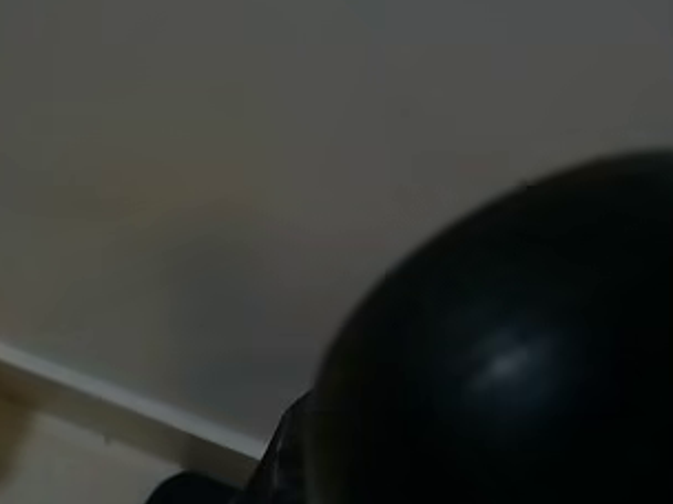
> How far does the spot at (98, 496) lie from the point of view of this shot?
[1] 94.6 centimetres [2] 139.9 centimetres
1
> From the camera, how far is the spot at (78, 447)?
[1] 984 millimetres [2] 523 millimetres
1
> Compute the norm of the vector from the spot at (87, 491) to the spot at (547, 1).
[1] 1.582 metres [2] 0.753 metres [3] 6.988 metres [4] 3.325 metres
2
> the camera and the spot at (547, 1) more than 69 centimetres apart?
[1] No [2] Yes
1
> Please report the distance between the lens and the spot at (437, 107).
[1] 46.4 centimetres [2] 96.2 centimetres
1
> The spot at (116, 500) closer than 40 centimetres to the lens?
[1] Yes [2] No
2
